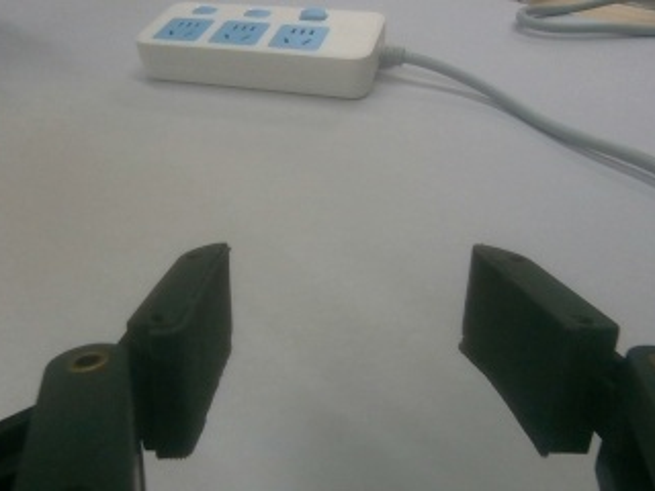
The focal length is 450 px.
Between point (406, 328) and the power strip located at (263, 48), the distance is 8.0 in.
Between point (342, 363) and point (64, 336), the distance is 4.6 in.
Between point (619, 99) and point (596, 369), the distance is 11.2 in.
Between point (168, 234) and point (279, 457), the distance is 4.8 in.
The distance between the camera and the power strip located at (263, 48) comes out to 11.1 in.
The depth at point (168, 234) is 8.7 in.
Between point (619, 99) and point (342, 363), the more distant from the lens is point (619, 99).
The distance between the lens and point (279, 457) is 6.0 in.
